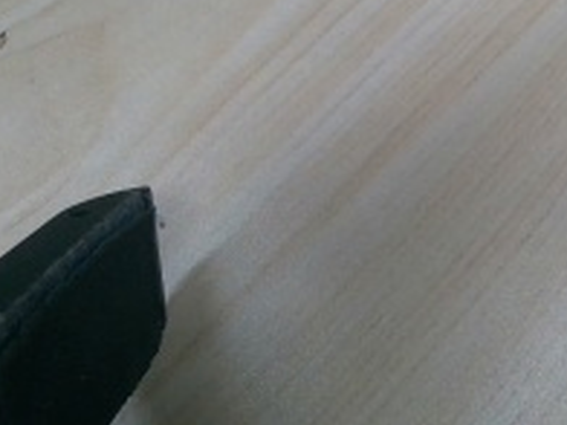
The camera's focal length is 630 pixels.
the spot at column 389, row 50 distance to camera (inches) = 4.9
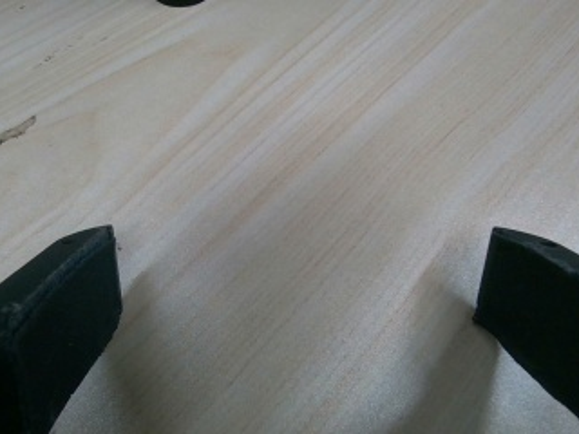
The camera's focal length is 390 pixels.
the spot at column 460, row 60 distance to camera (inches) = 5.9
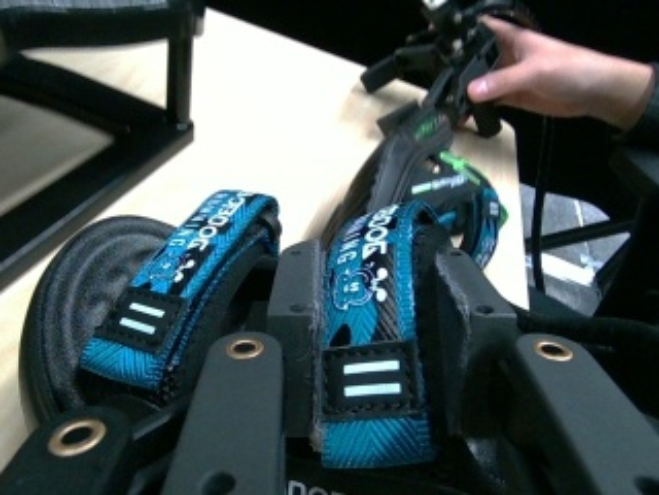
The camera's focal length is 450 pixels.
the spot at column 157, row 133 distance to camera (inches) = 12.2
